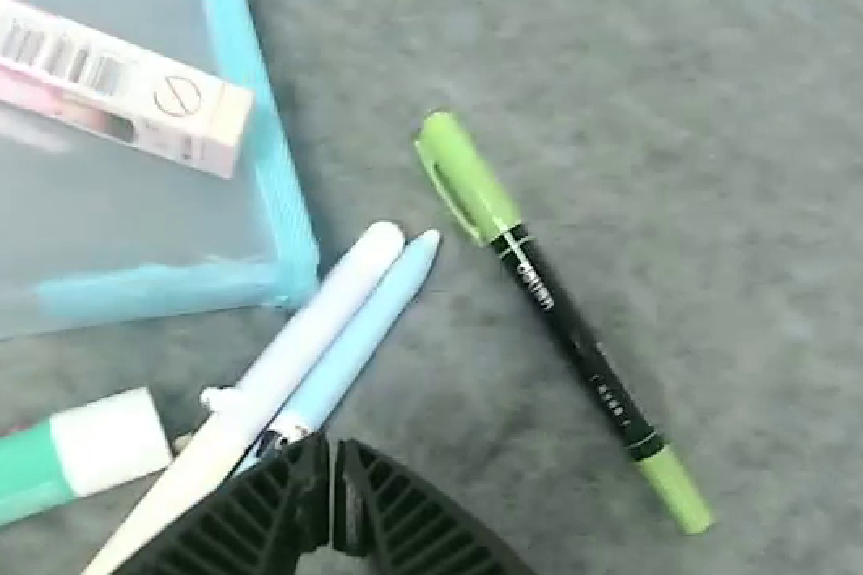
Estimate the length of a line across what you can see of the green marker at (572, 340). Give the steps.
True size: about 14.3 cm
Endpoints: (425, 122), (700, 530)
Size in the image = sqrt((700 - 425)^2 + (530 - 122)^2) = 492 px
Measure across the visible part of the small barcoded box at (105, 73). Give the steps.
True size: about 2.5 cm
Endpoints: (85, 129), (119, 39)
Size in the image = sqrt((119 - 85)^2 + (129 - 39)^2) = 96 px
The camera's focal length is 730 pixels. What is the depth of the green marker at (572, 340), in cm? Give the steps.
Distance from the camera = focal length * true size / size in the image = 730 * 14.3 / 492 = 21.2 cm
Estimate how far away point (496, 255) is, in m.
0.22
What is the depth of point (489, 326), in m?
0.21
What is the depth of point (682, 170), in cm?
24.5
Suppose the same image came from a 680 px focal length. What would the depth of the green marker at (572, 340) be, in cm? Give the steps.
Distance from the camera = focal length * true size / size in the image = 680 * 14.3 / 492 = 19.8 cm
